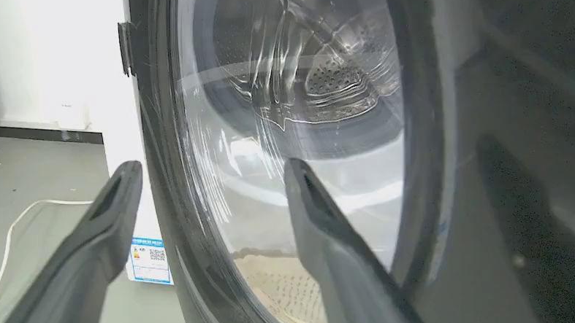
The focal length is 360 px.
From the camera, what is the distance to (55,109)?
1.036 metres

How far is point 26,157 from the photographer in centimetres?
99.6

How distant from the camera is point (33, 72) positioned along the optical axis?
0.959m

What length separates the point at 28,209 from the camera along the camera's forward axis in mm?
807

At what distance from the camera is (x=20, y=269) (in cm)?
65.5

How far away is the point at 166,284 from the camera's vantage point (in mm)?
667
